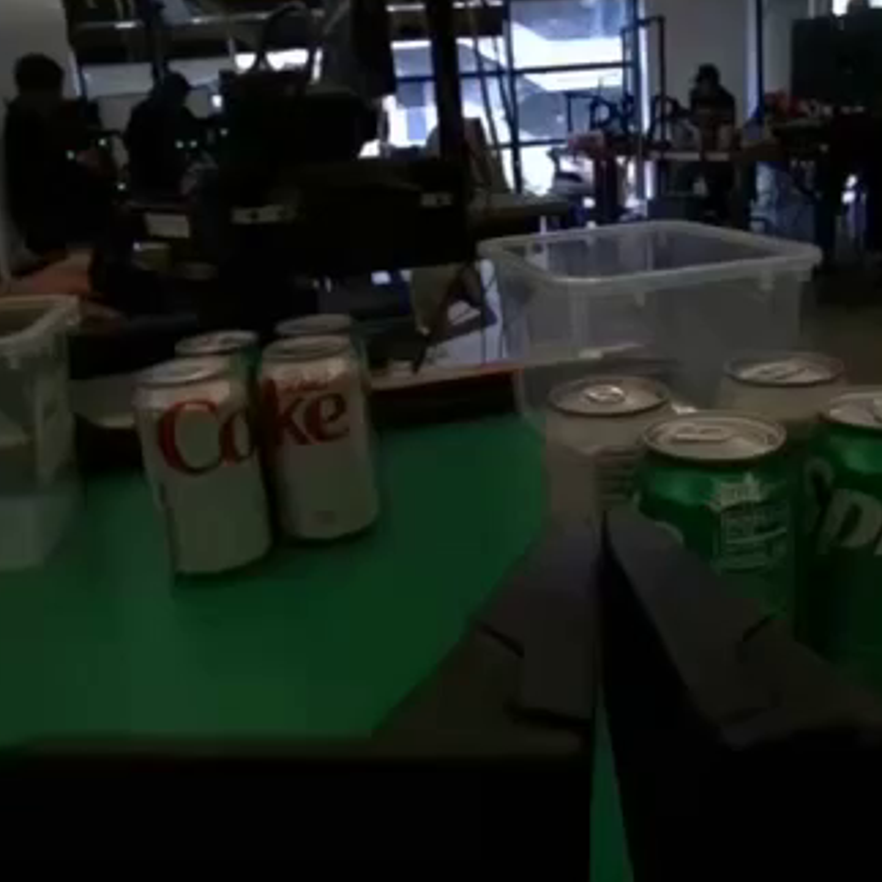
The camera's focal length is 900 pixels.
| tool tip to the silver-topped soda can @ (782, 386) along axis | 27.7 centimeters |
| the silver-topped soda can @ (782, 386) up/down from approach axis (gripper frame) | 8.1 centimeters down |
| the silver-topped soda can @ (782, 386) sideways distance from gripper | 12.4 centimeters right |
